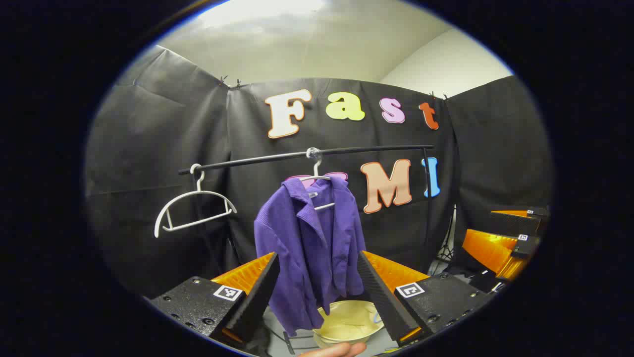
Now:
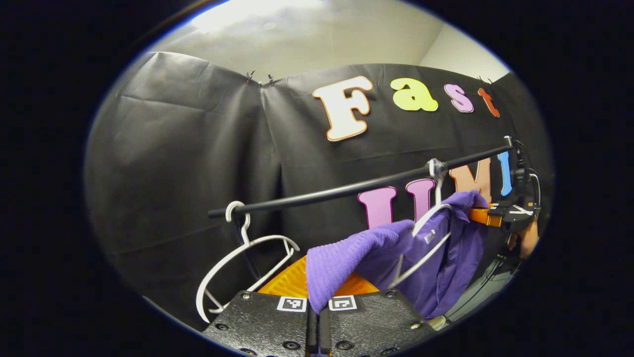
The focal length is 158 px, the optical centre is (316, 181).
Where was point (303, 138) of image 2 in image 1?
[250, 134]
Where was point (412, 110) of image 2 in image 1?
[339, 119]
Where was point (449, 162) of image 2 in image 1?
[327, 149]
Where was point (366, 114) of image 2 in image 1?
[300, 120]
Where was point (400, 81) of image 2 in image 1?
[338, 95]
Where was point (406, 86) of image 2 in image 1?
[341, 99]
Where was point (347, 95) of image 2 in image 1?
[290, 104]
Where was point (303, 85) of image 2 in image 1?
[261, 92]
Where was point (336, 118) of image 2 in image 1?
[277, 121]
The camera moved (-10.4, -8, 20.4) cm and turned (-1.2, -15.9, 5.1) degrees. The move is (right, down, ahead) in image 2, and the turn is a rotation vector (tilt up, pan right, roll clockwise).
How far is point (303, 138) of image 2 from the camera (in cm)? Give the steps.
In image 1: (250, 134)
Lens distortion: too large to triangulate
Estimated depth ~ 62.5 cm
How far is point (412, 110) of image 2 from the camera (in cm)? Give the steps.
In image 1: (339, 119)
Lens distortion: too large to triangulate
Estimated depth ~ 51.8 cm
